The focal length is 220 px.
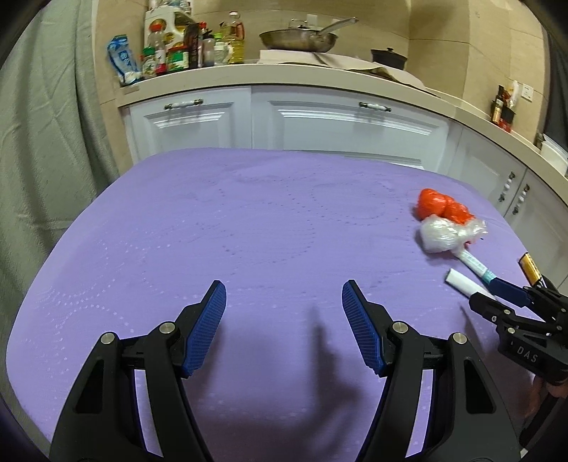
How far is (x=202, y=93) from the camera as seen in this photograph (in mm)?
501

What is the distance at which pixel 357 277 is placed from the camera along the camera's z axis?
187mm

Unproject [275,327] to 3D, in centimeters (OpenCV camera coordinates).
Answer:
(-0.7, 7.1, 14.9)

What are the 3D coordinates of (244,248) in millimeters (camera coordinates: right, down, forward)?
(-39, 18, 207)

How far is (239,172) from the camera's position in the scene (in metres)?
0.322

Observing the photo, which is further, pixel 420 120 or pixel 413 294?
pixel 420 120

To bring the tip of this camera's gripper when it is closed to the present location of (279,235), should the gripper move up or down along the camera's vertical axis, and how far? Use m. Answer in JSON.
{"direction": "up", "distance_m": 0.029}

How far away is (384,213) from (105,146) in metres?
0.564

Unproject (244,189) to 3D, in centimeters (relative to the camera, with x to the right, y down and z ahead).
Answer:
(-5.5, -5.4, 28.7)

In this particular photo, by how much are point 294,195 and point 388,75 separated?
25.95 inches

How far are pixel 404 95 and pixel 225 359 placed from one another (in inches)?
32.35

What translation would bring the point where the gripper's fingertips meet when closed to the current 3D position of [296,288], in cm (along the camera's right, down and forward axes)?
(1.0, 1.3, 4.6)

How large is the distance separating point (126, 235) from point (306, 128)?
589mm

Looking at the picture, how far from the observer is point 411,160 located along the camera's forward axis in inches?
29.79

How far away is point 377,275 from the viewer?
7.39 inches

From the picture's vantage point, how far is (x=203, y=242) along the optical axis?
211mm

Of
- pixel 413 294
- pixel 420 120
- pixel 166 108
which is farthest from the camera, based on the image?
pixel 420 120

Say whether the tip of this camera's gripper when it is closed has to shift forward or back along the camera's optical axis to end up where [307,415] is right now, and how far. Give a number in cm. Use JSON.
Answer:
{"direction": "back", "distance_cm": 3.0}

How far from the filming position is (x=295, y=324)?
152mm

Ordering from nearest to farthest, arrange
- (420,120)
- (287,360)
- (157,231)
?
(287,360) → (157,231) → (420,120)

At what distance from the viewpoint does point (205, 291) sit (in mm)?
168

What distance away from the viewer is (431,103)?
57.3 centimetres

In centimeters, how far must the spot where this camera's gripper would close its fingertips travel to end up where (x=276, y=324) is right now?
4.2

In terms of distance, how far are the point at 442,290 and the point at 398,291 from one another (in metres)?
0.055

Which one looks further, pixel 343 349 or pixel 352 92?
pixel 352 92

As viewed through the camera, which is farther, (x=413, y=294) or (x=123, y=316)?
(x=413, y=294)

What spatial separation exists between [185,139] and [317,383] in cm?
68.0
